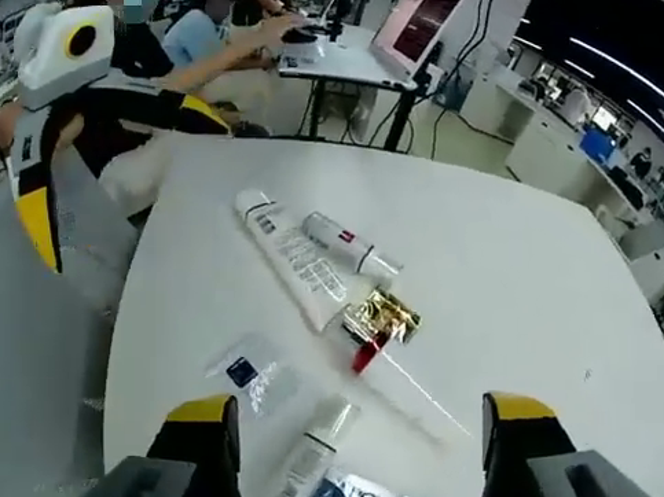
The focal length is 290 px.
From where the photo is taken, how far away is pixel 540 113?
2.05 meters

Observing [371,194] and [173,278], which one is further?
[371,194]

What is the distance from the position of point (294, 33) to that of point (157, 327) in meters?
0.74

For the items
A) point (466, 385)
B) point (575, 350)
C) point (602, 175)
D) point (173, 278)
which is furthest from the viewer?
point (602, 175)

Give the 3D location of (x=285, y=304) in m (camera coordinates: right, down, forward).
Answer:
(-0.047, 0.054, 0.280)

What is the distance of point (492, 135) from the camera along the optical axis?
306.8cm

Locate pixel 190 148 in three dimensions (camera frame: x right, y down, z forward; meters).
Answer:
(-0.242, -0.171, 0.431)

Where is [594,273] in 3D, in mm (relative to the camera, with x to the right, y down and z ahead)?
(579, 44, 447)

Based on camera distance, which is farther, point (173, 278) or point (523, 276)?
point (523, 276)

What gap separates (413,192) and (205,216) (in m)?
0.32

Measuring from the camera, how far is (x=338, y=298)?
0.28 metres

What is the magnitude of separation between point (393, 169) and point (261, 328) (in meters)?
0.36

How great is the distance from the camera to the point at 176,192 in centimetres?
35.7

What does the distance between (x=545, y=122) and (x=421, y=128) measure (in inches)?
48.30

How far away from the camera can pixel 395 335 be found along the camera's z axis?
10.92 inches

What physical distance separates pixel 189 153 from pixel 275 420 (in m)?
0.42

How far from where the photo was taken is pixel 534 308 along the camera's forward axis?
1.112 ft

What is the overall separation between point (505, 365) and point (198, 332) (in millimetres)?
329

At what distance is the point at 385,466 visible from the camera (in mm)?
188

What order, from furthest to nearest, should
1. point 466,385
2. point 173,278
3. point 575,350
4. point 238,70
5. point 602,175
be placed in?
point 602,175, point 238,70, point 575,350, point 173,278, point 466,385

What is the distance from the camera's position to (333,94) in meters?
2.57

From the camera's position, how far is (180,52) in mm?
1018

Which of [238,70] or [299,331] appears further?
[238,70]
